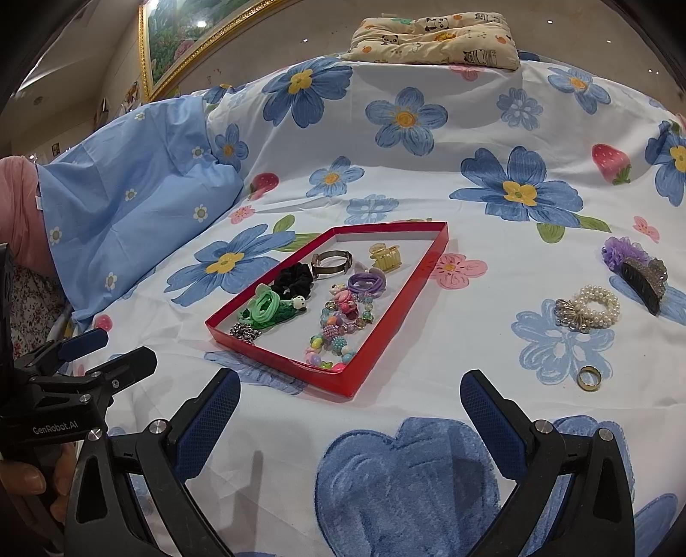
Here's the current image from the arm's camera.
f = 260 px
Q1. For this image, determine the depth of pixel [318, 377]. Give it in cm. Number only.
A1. 18.3

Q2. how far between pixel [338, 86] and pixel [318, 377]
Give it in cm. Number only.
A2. 63.4

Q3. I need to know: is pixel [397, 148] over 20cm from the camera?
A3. yes

